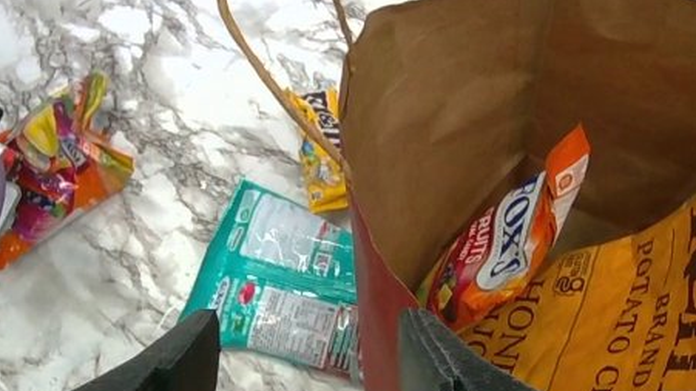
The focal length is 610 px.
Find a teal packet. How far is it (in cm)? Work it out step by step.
Location: (277, 271)
Endpoints: (267, 353), (322, 220)
Size in pixels = sqrt((322 - 267)**2 + (353 - 220)**2) = 144 px
Physical size ~ 10.9 cm
Depth = focal length * physical size / size in pixels = 610 * 10.9 / 144 = 46.2 cm
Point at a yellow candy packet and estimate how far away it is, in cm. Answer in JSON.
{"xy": [324, 180], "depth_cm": 49.7}
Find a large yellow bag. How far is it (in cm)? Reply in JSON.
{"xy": [667, 326], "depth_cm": 29.3}
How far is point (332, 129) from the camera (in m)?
0.521
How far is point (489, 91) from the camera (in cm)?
38.9
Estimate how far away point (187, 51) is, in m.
0.585
